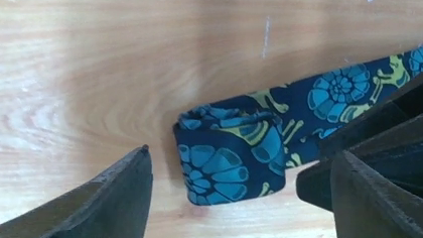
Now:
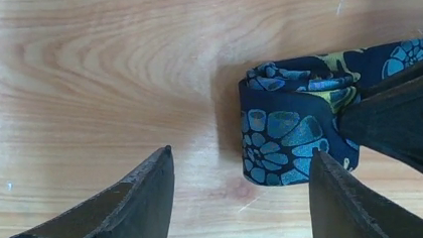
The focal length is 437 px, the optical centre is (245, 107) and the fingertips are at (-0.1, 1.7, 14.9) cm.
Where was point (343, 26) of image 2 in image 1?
[270, 67]
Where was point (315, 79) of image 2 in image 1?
[238, 115]
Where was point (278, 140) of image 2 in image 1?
[200, 168]
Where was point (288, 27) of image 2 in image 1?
[219, 74]
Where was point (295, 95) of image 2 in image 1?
[210, 132]
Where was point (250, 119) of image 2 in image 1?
[180, 153]
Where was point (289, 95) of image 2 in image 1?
[206, 133]
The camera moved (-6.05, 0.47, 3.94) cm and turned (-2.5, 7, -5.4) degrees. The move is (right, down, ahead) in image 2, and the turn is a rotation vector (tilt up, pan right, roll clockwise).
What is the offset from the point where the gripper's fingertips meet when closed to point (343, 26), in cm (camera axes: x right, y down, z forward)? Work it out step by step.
In image 1: (270, 67)
Lens distortion: small
Without the rotation = (270, 67) rotated by (2.5, -7, 5.4) degrees = (221, 48)
Shift in x = 221 - 343 = -122 px
Pixels from centre = 221 - 245 = -24 px
Depth = (focal length · move right - pixels from centre · move ahead) / shift = (437 · (-6.05) - (-24) · 3.94) / (-122) = (-2643.85 - (-94.56)) / (-122) = -2549.29 / (-122) = 20.9 cm
Right of the camera = (x - centre x) · depth / focal length = (343 - 245) · 20.9 / 437 = 4.7 cm
Down from the camera = (y - centre y) · depth / focal length = (26 - 107) · 20.9 / 437 = -3.9 cm
Offset = (right, down, depth) - fingertips = (4.7, -3.9, 20.9) - (-0.1, 1.7, 14.9) = (4.8, -5.6, 6.0) cm
Would closing now pinch that exact spot? no
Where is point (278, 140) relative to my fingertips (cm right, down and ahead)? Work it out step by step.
In image 1: (200, 168)
Lens distortion: small
Without the rotation = (200, 168) rotated by (2.5, -7, 5.4) degrees = (141, 143)
Shift in x = 141 - 278 = -137 px
Pixels from centre = 141 - 245 = -104 px
Depth = (focal length · move right - pixels from centre · move ahead) / shift = (437 · (-6.05) - (-104) · 3.94) / (-137) = (-2643.85 - (-409.76)) / (-137) = -2234.09 / (-137) = 16.3 cm
Right of the camera = (x - centre x) · depth / focal length = (278 - 245) · 16.3 / 437 = 1.2 cm
Down from the camera = (y - centre y) · depth / focal length = (140 - 107) · 16.3 / 437 = 1.2 cm
Offset = (right, down, depth) - fingertips = (1.2, 1.2, 16.3) - (-0.1, 1.7, 14.9) = (1.3, -0.5, 1.4) cm
Would closing now pinch that exact spot? maybe
